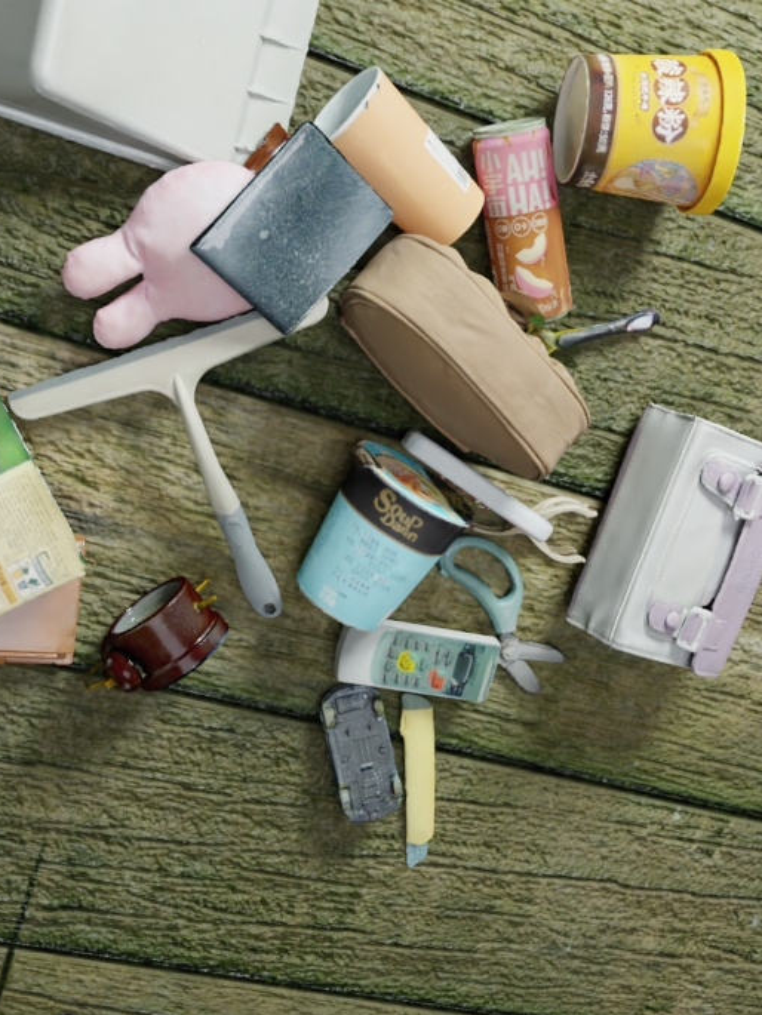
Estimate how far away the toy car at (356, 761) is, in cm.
114.2
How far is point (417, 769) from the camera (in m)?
1.164
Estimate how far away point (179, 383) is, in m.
1.011
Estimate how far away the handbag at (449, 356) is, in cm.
100.3
